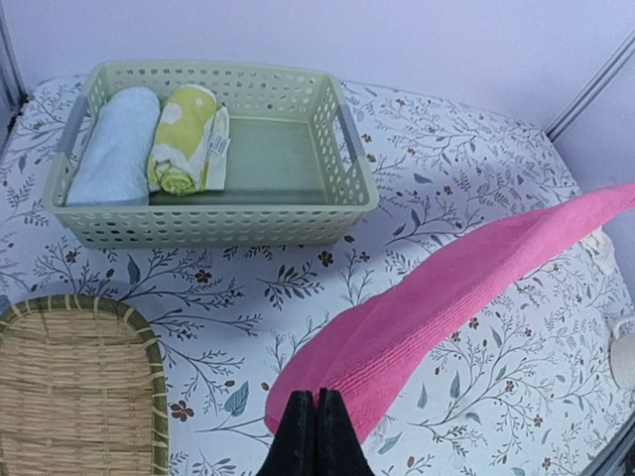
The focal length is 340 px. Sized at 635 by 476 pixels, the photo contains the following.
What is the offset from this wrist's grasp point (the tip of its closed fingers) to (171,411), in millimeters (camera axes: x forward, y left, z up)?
(145, 120, -97)

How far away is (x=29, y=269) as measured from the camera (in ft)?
0.825

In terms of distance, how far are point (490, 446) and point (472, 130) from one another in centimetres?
54.1

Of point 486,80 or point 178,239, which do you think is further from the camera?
point 486,80

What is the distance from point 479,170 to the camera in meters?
0.527

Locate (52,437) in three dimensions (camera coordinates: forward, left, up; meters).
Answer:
(0.182, 0.214, -0.167)

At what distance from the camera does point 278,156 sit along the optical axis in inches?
15.90

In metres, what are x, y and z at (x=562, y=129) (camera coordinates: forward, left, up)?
(0.722, -0.674, 0.283)

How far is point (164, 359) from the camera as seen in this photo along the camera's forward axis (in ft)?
0.851

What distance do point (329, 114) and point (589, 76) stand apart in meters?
0.742

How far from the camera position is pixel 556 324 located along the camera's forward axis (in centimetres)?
40.7

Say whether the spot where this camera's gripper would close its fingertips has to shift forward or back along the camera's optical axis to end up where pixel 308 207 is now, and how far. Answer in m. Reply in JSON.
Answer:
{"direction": "forward", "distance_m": 0.184}

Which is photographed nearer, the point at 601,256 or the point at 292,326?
the point at 292,326

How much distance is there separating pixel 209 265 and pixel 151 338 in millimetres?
101

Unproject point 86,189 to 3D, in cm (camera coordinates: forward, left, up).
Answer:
(24.5, 19.6, 3.7)

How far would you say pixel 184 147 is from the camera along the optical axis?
307 mm

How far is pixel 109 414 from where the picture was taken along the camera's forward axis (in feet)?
0.698

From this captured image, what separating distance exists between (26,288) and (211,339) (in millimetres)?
196

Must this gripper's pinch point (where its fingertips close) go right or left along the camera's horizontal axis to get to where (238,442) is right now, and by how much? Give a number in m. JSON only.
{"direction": "left", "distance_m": 0.064}

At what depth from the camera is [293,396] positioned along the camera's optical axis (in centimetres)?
8.7

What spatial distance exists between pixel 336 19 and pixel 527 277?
47.5cm

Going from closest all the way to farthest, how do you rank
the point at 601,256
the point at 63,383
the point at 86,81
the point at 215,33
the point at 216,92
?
1. the point at 63,383
2. the point at 86,81
3. the point at 216,92
4. the point at 215,33
5. the point at 601,256

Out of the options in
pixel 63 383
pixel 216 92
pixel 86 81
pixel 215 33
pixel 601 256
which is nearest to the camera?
pixel 63 383

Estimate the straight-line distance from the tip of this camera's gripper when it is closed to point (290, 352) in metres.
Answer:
0.211

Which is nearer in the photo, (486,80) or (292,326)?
(292,326)

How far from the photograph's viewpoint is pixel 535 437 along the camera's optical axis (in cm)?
30.8

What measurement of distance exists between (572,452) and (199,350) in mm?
506
